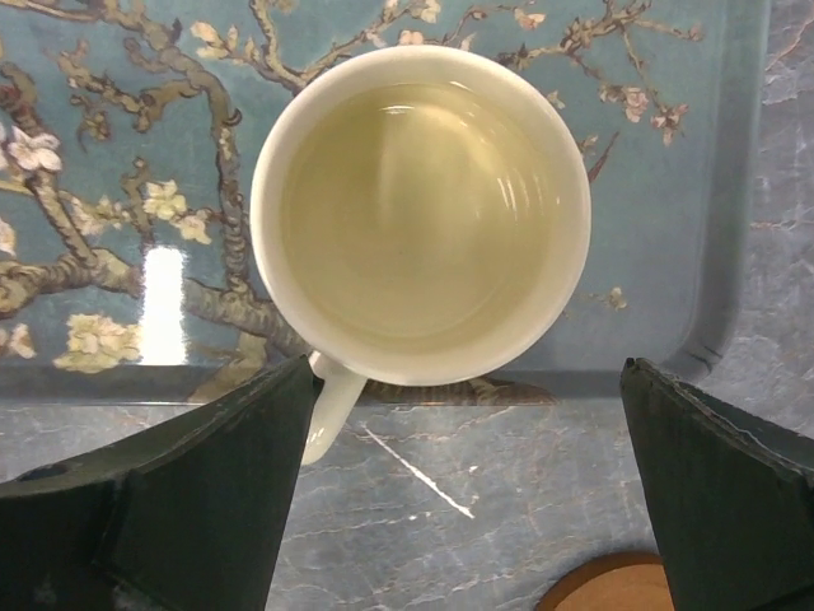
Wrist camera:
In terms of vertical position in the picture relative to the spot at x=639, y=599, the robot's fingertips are further up.
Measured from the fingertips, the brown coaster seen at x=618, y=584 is 17.5 cm away.
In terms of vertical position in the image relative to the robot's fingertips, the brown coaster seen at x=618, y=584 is further down.
